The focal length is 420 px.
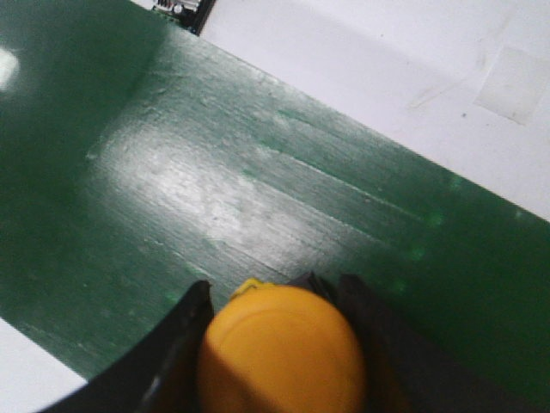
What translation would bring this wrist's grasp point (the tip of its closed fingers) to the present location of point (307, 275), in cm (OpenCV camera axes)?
(1.1, -0.1, 4.8)

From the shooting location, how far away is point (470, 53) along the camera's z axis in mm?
248

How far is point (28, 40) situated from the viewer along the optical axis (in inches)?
7.88

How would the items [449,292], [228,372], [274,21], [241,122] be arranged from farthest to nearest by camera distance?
[274,21]
[241,122]
[449,292]
[228,372]

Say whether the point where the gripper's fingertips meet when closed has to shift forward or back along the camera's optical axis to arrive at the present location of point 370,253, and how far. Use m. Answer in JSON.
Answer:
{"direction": "forward", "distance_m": 0.050}

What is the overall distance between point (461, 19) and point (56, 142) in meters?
0.232

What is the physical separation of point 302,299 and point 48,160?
14.7 cm

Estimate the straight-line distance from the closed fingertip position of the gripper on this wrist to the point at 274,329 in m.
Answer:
0.027

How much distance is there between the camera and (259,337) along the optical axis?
89 millimetres

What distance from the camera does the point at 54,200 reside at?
0.186 metres

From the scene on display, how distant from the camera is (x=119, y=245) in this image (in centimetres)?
17.9

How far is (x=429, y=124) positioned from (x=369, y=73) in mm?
46

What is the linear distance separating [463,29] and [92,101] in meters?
0.210

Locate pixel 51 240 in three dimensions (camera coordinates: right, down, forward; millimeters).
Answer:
(-95, 19, 183)

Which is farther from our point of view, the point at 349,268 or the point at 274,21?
the point at 274,21

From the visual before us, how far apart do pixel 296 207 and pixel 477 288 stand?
0.244 ft

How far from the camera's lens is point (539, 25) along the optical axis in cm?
24.7

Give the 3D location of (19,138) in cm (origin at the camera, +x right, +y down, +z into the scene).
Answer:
(-11.4, -2.6, 19.3)

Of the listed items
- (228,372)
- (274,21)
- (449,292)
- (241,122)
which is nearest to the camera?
(228,372)

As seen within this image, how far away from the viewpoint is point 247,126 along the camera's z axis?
0.181 metres

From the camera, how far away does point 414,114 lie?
0.244m

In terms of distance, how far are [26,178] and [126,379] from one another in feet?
0.494

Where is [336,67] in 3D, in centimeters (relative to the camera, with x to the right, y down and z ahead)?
(3.9, -7.7, 25.5)

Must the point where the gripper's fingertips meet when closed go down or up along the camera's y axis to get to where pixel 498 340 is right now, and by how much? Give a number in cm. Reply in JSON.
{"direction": "down", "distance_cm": 2.1}

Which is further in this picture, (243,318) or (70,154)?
(70,154)

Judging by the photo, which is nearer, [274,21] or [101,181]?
[101,181]

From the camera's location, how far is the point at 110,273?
6.98 inches
